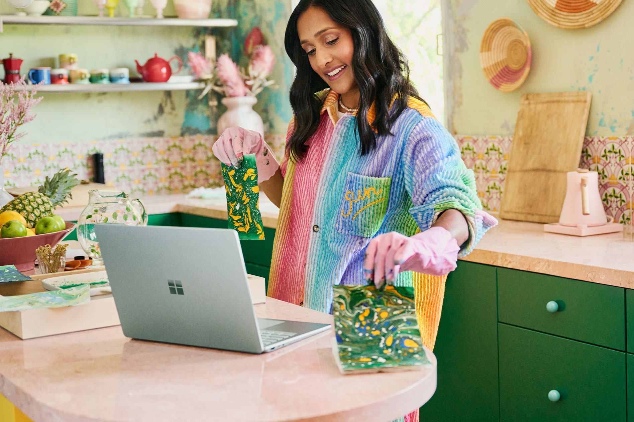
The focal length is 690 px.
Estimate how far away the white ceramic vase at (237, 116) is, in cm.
412.5
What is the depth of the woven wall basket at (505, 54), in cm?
271.5
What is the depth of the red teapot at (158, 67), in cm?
398.6
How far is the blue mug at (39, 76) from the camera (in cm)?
374.2
